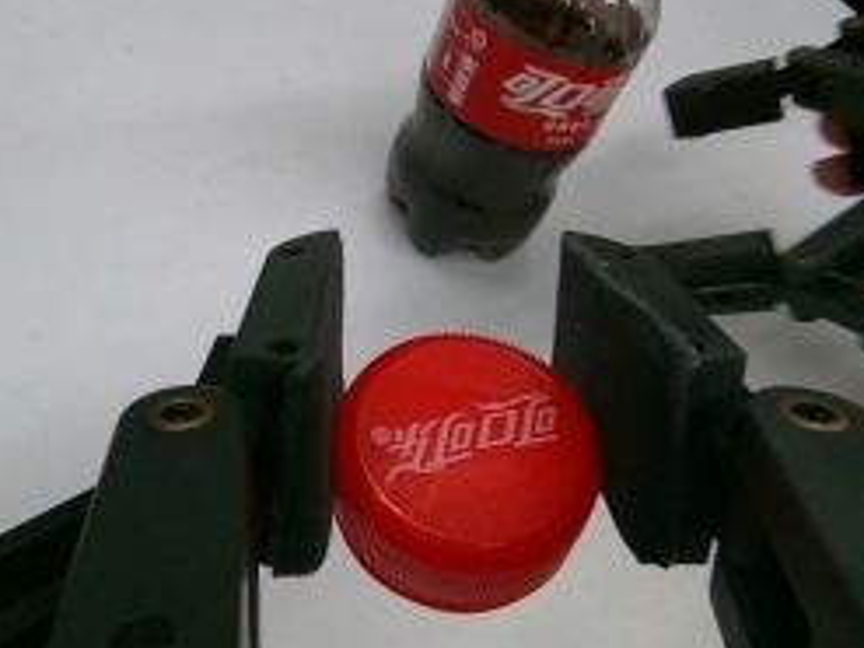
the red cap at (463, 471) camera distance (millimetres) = 85
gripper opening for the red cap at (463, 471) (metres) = 0.030
